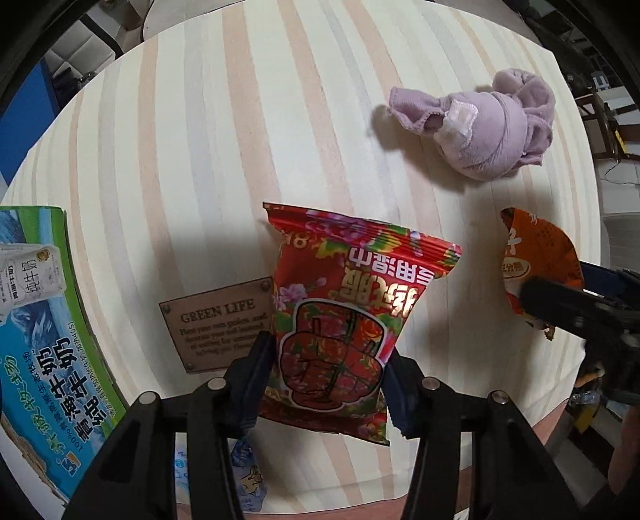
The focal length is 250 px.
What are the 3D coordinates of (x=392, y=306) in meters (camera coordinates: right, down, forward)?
(0.026, 0.012, 0.085)

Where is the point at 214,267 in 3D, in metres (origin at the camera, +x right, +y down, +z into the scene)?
(-0.073, -0.003, 0.159)

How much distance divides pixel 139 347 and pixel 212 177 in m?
0.16

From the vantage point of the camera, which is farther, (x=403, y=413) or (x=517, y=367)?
(x=517, y=367)

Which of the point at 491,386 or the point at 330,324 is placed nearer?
the point at 330,324

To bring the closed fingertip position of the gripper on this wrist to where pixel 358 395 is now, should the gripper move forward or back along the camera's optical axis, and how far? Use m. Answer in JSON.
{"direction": "back", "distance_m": 0.037}

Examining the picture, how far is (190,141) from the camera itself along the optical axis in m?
0.14

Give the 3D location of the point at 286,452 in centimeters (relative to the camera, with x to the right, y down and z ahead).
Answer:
(-3.3, 18.1, 19.7)

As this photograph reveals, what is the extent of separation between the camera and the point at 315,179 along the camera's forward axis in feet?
0.51

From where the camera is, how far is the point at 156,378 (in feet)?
0.57

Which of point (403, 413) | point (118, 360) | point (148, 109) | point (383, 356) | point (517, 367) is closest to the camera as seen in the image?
point (403, 413)

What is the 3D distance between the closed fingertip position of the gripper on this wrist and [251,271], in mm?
65

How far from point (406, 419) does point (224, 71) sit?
0.767 feet

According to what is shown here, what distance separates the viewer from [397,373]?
0.267 ft

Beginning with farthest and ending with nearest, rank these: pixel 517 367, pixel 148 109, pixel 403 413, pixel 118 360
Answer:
pixel 517 367
pixel 118 360
pixel 148 109
pixel 403 413

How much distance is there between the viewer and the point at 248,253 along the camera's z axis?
159 millimetres

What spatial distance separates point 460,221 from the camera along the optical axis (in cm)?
16.5

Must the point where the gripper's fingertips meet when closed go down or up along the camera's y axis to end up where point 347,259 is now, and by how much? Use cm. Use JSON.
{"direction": "up", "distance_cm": 3.9}

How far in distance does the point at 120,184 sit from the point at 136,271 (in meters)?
0.07

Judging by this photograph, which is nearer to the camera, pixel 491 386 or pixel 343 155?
pixel 343 155

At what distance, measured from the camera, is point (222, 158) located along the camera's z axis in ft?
0.48

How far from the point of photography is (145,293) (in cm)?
16.0

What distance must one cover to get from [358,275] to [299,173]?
0.10 metres

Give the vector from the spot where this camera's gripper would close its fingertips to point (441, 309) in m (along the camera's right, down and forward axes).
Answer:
(0.098, -0.004, 0.049)

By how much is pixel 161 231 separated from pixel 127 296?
68 mm

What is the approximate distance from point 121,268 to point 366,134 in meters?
0.22

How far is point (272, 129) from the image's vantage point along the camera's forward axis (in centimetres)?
14.5
